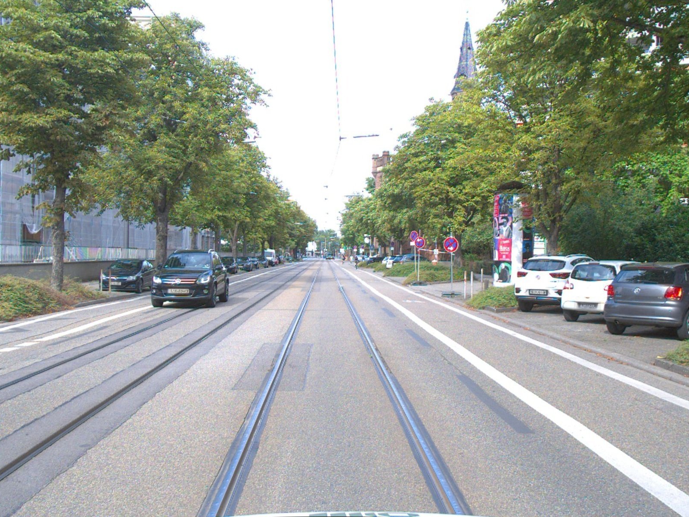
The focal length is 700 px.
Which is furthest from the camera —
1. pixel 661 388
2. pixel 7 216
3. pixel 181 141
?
pixel 7 216

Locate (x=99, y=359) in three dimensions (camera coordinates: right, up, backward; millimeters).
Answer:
(-3546, -1401, -10004)

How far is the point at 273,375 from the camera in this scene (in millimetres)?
8843

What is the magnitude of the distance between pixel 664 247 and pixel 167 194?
2392 centimetres

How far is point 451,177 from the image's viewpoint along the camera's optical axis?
1600 inches

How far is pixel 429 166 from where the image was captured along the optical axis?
136 feet

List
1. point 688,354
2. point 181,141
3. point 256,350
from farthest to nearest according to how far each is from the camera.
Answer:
point 181,141 > point 256,350 > point 688,354

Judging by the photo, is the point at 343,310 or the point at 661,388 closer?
the point at 661,388

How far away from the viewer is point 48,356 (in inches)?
412

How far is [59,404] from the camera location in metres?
7.12

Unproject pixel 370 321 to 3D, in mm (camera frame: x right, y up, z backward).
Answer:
(616, -1430, -16600)

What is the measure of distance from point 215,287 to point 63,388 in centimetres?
1278

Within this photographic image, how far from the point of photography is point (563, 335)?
14.1m

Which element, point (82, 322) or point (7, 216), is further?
point (7, 216)

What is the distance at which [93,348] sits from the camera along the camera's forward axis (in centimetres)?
1126

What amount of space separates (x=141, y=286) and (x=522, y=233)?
15878mm

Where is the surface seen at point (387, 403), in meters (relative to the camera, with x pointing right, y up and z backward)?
(0.45, -1.44, -7.26)

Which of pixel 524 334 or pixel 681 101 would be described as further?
pixel 681 101

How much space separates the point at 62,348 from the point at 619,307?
1056 cm

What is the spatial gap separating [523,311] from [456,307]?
7.99ft

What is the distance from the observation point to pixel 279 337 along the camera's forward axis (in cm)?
1300

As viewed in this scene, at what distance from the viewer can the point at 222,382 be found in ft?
27.0

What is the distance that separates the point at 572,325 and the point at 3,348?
39.7 ft
